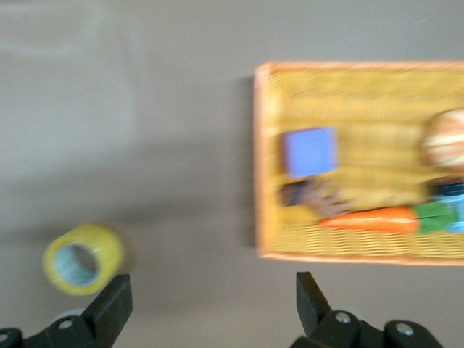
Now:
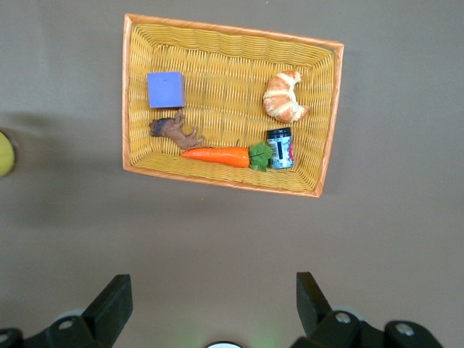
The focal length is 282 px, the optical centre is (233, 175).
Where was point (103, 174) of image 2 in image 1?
[220, 255]
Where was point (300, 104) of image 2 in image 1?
out of view
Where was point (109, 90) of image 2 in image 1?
[221, 153]
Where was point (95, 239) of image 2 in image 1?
[214, 332]
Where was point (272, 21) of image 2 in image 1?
[432, 43]
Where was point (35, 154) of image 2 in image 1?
[134, 239]
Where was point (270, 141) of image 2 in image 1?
[444, 199]
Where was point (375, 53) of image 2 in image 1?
out of view
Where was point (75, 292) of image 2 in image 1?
out of view
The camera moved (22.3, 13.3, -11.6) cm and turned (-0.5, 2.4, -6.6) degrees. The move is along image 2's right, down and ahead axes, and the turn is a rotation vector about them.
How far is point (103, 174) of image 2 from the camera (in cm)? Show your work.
Same point in image 1: (220, 255)
Lens distortion: small
Corrected for the turn = (220, 255) rotated by (0.5, -2.4, 6.6) degrees = (199, 250)
Parallax in x = 199 - 103 = 96 px
Pixels from centre = 199 - 233 = -34 px
Depth = (focal length * move right - pixels from centre * move ahead) / parallax = (282 * 22.3 - (-34) * (-11.6)) / 96 = (6288.6 - 394.4) / 96 = 5894.2 / 96 = 61.4 cm
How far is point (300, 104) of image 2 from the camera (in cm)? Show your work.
Same point in image 1: out of view, so can't triangulate
Depth by eye ~ 56.8 cm
